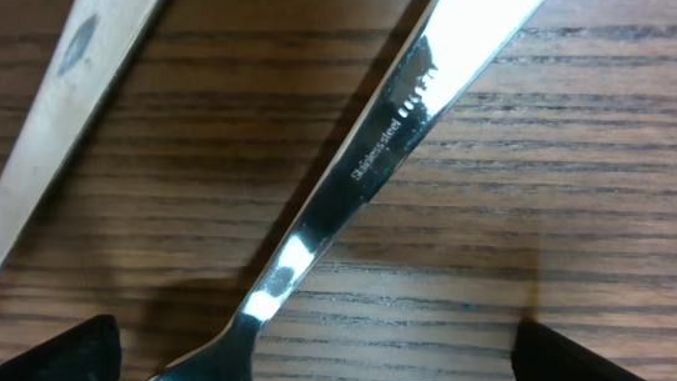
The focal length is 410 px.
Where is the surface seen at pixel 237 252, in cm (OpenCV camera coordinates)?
(-2.3, 1.4, 9.0)

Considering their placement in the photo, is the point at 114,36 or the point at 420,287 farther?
the point at 420,287

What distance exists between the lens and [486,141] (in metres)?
0.08

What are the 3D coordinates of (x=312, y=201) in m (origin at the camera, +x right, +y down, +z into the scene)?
(-0.005, 0.002, 0.083)

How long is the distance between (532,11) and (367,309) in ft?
0.23

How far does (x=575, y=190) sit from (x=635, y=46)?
0.03 metres

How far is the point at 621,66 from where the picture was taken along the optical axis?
73 mm

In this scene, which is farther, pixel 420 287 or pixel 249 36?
pixel 420 287

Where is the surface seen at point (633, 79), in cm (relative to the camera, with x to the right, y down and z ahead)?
(5.2, -2.0, 7.4)

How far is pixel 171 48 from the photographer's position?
73mm

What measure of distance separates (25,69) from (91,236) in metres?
0.04

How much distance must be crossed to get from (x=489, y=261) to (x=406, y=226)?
0.066 ft

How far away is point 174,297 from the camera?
96 mm

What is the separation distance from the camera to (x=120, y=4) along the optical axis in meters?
0.07

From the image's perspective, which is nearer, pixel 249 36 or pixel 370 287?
pixel 249 36

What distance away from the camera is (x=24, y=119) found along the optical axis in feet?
0.26

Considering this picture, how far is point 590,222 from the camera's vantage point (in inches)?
3.35

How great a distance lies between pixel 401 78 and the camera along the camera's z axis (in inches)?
2.84

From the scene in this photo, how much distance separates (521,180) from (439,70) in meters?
0.03

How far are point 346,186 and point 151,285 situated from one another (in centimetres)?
5.4

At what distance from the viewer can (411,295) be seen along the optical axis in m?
0.09
